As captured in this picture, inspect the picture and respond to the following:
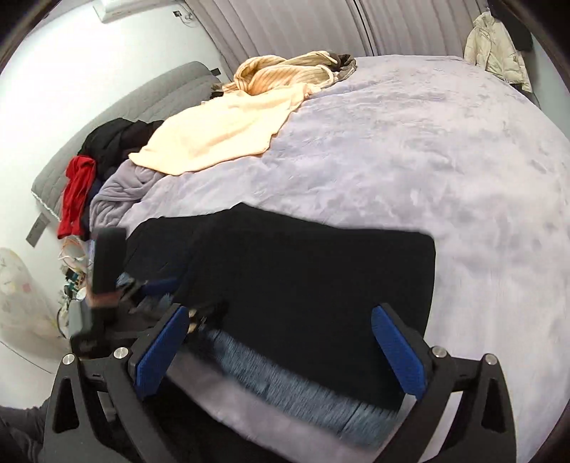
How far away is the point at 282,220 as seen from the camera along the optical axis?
0.890 feet

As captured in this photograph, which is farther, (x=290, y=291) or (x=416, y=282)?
(x=290, y=291)

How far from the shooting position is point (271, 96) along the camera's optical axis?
66.7 cm

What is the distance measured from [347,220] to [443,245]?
115mm

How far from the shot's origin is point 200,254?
286mm

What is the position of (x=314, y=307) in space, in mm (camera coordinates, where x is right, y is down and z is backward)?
(30, 56, -183)

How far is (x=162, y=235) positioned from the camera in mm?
373

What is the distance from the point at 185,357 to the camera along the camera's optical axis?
222mm

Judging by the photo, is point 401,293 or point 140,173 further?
point 140,173

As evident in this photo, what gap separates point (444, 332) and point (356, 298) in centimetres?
8.7

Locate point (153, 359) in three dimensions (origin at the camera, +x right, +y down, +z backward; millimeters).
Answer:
(-51, 47, -68)

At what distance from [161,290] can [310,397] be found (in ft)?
0.73

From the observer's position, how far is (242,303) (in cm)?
21.4

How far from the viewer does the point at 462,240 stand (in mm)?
164

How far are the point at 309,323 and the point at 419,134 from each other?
1.201ft

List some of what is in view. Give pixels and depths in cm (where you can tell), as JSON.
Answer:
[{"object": "grey headboard", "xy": [171, 85], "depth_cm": 115.9}, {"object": "red garment", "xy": [76, 192]}]

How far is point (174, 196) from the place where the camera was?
1.746ft

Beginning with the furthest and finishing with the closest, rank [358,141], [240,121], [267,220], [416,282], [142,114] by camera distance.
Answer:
1. [142,114]
2. [240,121]
3. [358,141]
4. [267,220]
5. [416,282]
